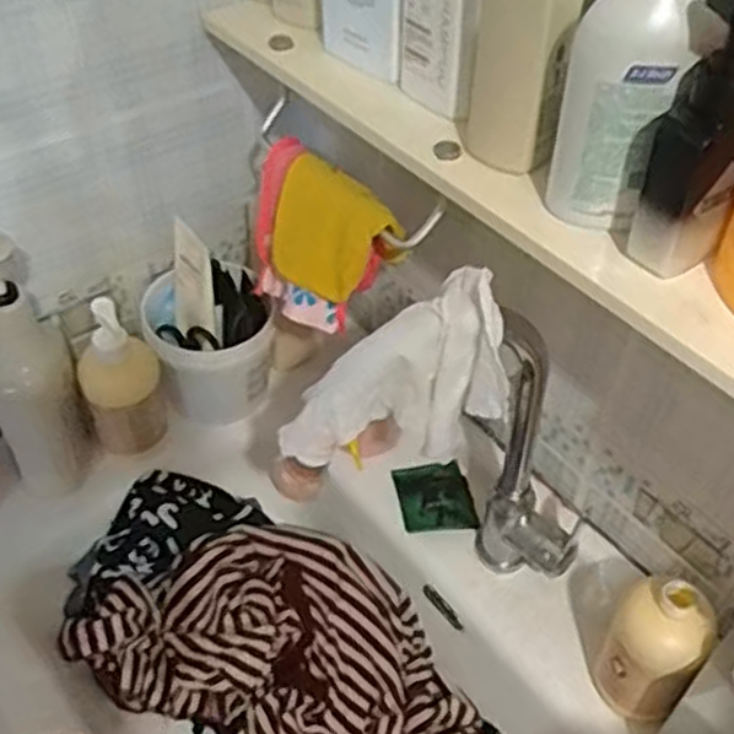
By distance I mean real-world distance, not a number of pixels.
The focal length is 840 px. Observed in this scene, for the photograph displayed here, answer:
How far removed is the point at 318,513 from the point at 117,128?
44.2cm

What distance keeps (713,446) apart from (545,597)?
0.234m

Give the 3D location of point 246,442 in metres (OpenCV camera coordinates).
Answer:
(-0.129, 0.082, 0.914)

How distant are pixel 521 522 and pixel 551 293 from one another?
0.673 ft

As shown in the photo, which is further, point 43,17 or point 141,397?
point 141,397

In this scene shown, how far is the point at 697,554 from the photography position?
2.197 feet

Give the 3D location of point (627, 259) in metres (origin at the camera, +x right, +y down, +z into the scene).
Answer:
(0.155, -0.064, 0.496)

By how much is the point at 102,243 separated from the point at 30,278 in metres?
0.075

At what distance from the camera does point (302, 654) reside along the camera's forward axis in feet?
2.638

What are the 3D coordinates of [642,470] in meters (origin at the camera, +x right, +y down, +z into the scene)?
(0.226, 0.085, 0.679)

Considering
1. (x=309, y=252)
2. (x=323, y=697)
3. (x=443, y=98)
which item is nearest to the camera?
(x=443, y=98)

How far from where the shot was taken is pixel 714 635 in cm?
59.8

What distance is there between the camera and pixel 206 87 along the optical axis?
0.793m

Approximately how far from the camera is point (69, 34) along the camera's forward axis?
0.695 m

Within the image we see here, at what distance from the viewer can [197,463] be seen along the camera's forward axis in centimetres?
87.8

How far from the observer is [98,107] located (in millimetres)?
750

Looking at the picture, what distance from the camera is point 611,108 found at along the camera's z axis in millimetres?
454

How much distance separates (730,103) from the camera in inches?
16.49

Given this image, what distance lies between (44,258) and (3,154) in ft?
0.353

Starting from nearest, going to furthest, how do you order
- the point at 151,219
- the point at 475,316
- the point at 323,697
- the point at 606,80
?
the point at 606,80, the point at 475,316, the point at 323,697, the point at 151,219

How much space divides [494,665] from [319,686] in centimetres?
16.4

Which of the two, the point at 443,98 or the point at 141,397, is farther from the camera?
the point at 141,397

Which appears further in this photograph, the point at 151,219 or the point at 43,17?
the point at 151,219
